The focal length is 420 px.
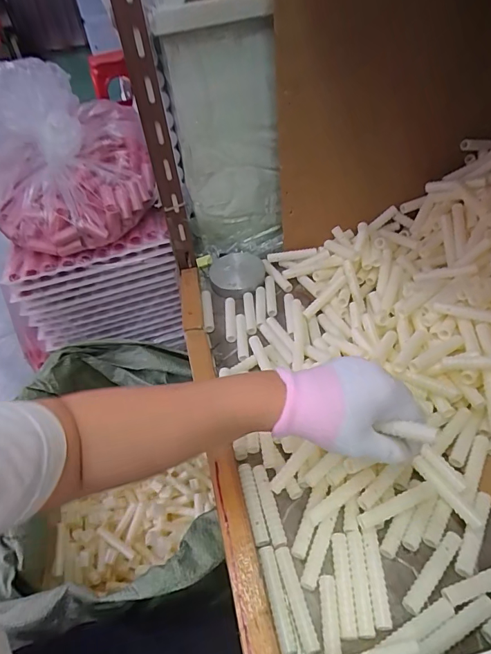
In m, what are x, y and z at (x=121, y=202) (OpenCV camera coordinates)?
(-0.201, -0.201, 0.680)

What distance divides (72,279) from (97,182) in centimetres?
16.6

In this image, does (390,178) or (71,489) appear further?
(390,178)

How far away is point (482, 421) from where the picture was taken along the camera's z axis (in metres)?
0.45

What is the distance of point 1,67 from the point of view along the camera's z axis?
2.128ft

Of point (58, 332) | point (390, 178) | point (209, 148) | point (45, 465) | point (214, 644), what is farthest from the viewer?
point (58, 332)

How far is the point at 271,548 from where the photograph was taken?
1.268ft

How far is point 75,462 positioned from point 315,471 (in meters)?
0.23

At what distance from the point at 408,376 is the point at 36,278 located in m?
0.59

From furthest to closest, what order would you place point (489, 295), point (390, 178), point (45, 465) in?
point (390, 178), point (489, 295), point (45, 465)

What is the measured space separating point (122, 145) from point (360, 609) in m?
0.72

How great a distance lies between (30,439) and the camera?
29.1 cm

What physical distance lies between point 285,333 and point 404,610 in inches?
13.03

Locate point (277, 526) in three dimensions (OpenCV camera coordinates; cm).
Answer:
(3.0, 18.9, 39.8)

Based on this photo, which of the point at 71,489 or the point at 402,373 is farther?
the point at 402,373

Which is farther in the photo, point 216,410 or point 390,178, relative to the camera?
point 390,178

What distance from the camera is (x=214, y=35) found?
51.2 centimetres

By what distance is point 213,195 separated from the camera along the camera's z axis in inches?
27.62

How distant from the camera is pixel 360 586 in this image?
1.187ft

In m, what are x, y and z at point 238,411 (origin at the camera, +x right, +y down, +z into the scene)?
(-0.005, 0.068, 0.337)

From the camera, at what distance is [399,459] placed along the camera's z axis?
0.36 m

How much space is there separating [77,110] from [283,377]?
2.223 feet

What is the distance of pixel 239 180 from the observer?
68.3 cm
